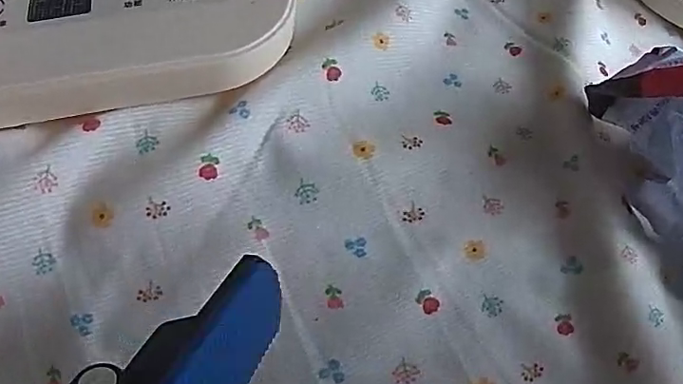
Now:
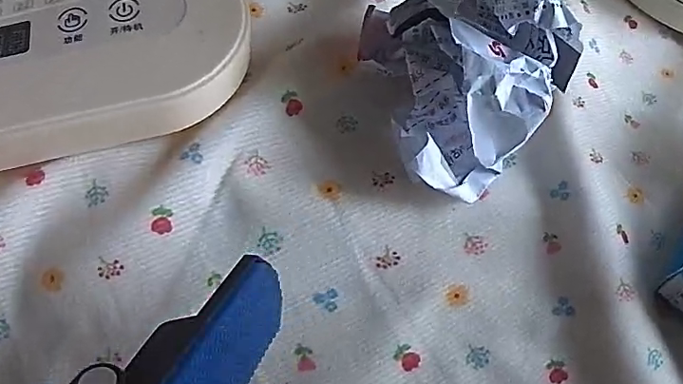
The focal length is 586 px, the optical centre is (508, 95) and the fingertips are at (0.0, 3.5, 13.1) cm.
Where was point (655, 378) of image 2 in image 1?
[656, 335]
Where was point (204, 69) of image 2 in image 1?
[256, 35]
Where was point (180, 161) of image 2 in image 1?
[229, 115]
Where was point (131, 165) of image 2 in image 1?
[181, 119]
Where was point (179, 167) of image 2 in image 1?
[226, 121]
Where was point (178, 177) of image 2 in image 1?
[225, 129]
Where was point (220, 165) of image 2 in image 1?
[265, 122]
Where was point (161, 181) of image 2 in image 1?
[209, 132]
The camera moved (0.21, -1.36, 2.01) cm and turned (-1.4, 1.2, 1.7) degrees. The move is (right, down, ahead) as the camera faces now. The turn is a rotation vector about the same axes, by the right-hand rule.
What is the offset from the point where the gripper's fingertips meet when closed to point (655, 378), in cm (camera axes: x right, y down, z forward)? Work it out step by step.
Same point in image 1: (656, 335)
Lens distortion: too large to triangulate
Estimated depth ≈ 16.1 cm
Right of the camera ≈ 4.5 cm
Down from the camera ≈ 8.7 cm
From the fingertips = (right, down, depth) - fingertips = (4.5, 8.7, 16.1) - (0.0, 3.5, 13.1) = (4.5, 5.2, 3.0) cm
If I closed now, would that point be between the fingertips? no
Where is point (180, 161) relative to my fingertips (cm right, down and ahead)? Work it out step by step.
Same point in image 1: (229, 115)
Lens distortion: too large to triangulate
Estimated depth ≈ 14.6 cm
Right of the camera ≈ -9.2 cm
Down from the camera ≈ 1.8 cm
From the fingertips = (right, down, depth) - fingertips = (-9.2, 1.8, 14.6) - (0.0, 3.5, 13.1) = (-9.2, -1.7, 1.5) cm
If I closed now, would that point be between the fingertips? no
